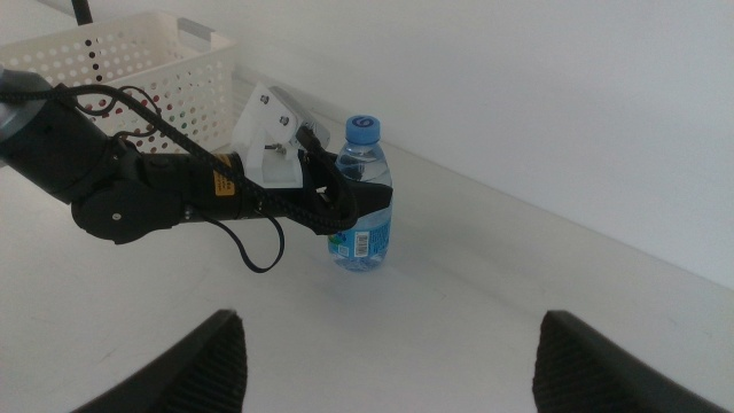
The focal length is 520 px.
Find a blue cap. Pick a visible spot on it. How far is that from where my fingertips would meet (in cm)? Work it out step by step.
Where the fingertips would meet: pixel (391, 349), depth ≈ 11.9 cm
Blue cap: pixel (362, 124), depth ≈ 47.2 cm
Forward = object depth - fingertip depth = 47.2 - 11.9 = 35.3 cm
Right of the fingertips ≈ -0.4 cm
Down from the fingertips ≈ -11.0 cm
Distance = √(forward² + right² + down²) = √(35.3² + (-0.4)² + (-11.0)²) = 37.0 cm
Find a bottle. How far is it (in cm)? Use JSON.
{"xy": [358, 244], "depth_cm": 50.0}
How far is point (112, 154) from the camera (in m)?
0.352
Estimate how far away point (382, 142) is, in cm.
76.9
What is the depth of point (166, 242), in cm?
56.2
